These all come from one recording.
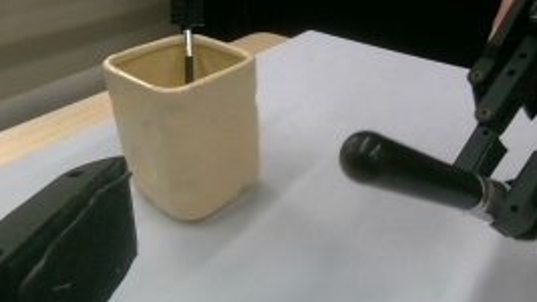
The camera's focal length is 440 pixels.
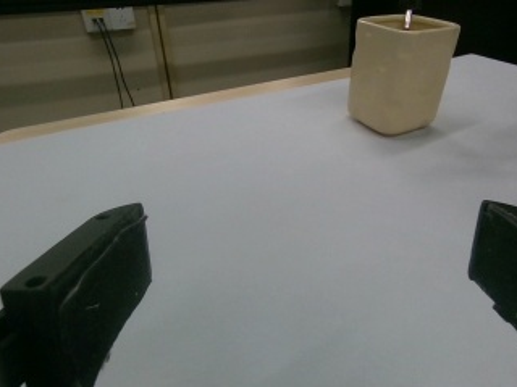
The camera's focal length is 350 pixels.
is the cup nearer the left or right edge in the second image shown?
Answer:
right
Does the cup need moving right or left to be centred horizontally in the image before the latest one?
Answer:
right
